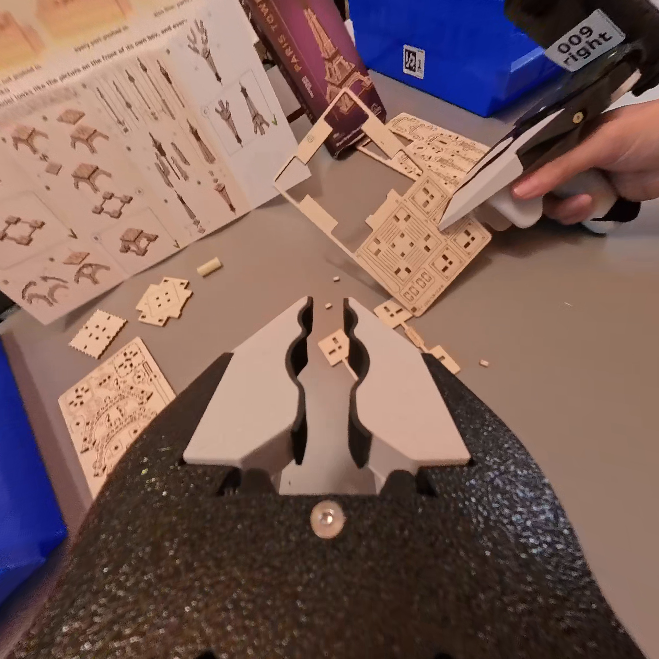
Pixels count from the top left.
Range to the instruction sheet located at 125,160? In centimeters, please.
28.7 cm
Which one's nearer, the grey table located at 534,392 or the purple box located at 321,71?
The grey table
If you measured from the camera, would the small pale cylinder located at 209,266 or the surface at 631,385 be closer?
The surface at 631,385
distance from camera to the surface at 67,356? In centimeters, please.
29.0 cm
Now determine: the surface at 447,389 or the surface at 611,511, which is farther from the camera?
The surface at 611,511
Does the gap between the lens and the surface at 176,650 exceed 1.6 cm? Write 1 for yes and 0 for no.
1
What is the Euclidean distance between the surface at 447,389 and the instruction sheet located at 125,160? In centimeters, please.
37.5 cm
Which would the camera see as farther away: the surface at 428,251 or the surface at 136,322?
The surface at 136,322
